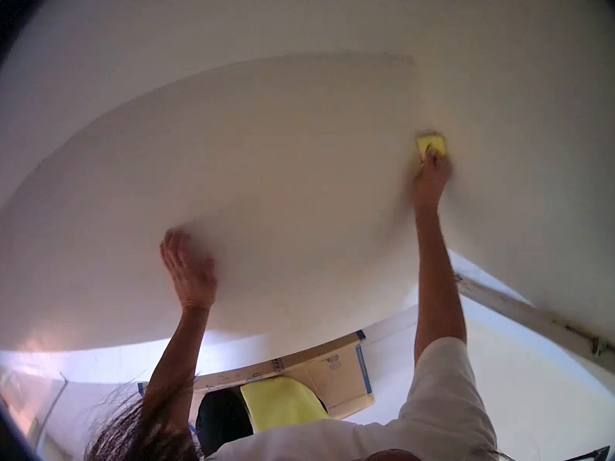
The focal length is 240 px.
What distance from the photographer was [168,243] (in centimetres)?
35.2

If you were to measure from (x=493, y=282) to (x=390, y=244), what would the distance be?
0.833ft

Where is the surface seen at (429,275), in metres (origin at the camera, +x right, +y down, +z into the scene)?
(0.207, 0.077, 0.363)

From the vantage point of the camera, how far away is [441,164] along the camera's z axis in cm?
41.9

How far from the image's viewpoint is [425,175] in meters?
0.425

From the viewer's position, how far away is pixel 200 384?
1.457 feet

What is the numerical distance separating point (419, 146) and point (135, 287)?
2.745ft

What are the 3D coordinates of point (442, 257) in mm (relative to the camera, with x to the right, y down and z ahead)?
(236, 48, 366)

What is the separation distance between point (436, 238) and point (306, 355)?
0.386 meters

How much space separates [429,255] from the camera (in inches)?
14.99

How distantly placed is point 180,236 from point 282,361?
1.189 ft

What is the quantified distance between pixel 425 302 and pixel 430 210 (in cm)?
17.6

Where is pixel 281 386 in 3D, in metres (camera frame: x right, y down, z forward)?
(-0.070, 0.380, 0.488)

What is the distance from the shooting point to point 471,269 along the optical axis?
0.434 m

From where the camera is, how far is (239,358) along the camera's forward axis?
0.451 meters

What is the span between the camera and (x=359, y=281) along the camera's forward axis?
50.1 centimetres

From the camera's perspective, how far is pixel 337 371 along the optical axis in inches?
23.77
